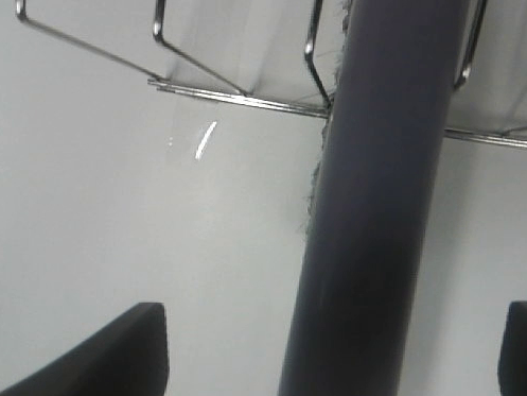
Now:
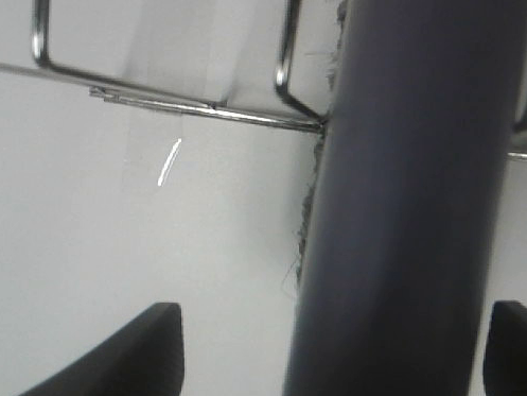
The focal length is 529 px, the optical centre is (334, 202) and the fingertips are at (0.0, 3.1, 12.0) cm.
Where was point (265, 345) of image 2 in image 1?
[278, 293]
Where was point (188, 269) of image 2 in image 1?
[217, 230]
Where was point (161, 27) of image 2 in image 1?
[206, 29]
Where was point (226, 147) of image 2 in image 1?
[251, 129]
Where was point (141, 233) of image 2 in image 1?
[180, 199]
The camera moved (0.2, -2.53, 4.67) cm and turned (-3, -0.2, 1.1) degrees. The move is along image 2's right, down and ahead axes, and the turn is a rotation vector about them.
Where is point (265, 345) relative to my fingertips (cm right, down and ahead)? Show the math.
Match in image 1: (278, 293)
Lens distortion: small
With the camera's turn undone = (278, 293) rotated by (3, 0.2, -1.1) degrees = (282, 266)
Parallax in y = 266 - 345 = -79 px
Pixels from centre = 266 - 202 = 64 px
Depth = (focal length * move down - pixels from centre * move ahead) / parallax = (529 * (-2.53) - 64 * 4.67) / (-79) = (-1338.37 - 298.88) / (-79) = -1637.25 / (-79) = 20.7 cm
Right of the camera = (x - centre x) * depth / focal length = (265 - 334) * 20.7 / 529 = -2.7 cm
Down from the camera = (y - centre y) * depth / focal length = (345 - 202) * 20.7 / 529 = 5.6 cm
From the fingertips = (right, down, depth) - fingertips = (-2.7, 5.6, 20.7) - (0.0, 3.1, 12.0) = (-2.7, 2.5, 8.7) cm
Between the fingers? no
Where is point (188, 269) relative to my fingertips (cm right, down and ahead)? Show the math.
Match in image 1: (217, 230)
Lens distortion: small
With the camera's turn undone = (217, 230) rotated by (3, 0.2, -1.1) degrees = (219, 204)
Parallax in y = 204 - 269 = -65 px
Pixels from centre = 204 - 202 = 2 px
Depth = (focal length * move down - pixels from centre * move ahead) / parallax = (529 * (-2.53) - 2 * 4.67) / (-65) = (-1338.37 - 9.34) / (-65) = -1347.71 / (-65) = 20.7 cm
Right of the camera = (x - centre x) * depth / focal length = (188 - 334) * 20.7 / 529 = -5.7 cm
Down from the camera = (y - centre y) * depth / focal length = (269 - 202) * 20.7 / 529 = 2.6 cm
From the fingertips = (right, down, depth) - fingertips = (-5.7, 2.6, 20.7) - (0.0, 3.1, 12.0) = (-5.7, -0.5, 8.7) cm
Between the fingers? no
